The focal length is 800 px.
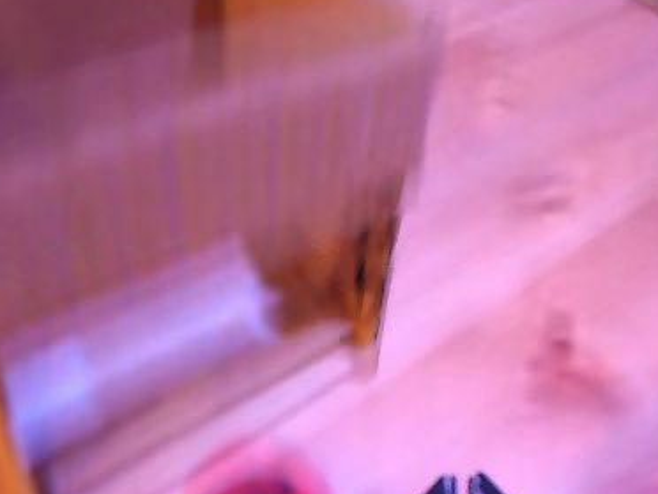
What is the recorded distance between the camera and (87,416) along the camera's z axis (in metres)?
0.311

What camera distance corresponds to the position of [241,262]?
9.99 inches

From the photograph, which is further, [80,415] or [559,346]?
[559,346]

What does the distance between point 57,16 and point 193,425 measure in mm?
155

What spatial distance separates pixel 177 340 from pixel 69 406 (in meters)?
0.047

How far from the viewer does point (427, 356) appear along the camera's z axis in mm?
364

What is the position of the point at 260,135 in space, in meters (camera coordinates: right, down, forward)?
(-0.018, -0.029, 0.221)

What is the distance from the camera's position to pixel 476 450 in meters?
0.329

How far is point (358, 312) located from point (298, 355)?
33 mm

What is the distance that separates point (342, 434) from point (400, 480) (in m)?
0.032

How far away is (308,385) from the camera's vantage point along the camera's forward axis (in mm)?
346

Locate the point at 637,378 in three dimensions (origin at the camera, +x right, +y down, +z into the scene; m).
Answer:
(0.146, 0.062, 0.363)

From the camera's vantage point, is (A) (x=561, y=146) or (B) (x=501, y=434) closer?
(B) (x=501, y=434)

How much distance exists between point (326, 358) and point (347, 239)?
0.061 metres

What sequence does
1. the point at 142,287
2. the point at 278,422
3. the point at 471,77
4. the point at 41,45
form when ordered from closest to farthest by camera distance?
the point at 142,287, the point at 41,45, the point at 278,422, the point at 471,77

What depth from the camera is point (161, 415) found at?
322mm

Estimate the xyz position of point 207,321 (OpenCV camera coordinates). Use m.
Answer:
(-0.050, 0.031, 0.338)

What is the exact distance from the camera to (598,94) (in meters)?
0.534

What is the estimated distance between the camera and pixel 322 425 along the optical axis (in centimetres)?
33.4

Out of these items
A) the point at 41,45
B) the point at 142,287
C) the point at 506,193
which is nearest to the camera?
the point at 142,287

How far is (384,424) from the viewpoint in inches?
13.24

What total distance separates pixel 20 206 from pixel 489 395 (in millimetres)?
224

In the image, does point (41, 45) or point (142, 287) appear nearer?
point (142, 287)
